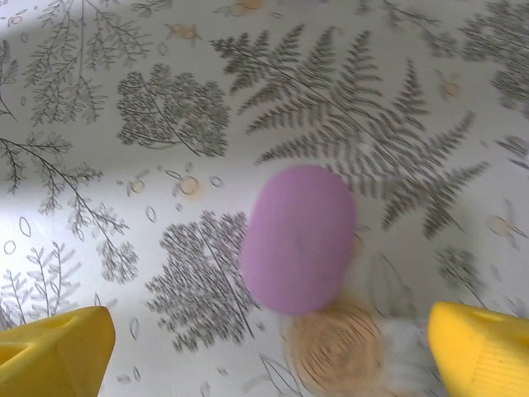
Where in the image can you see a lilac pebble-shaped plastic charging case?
299,240
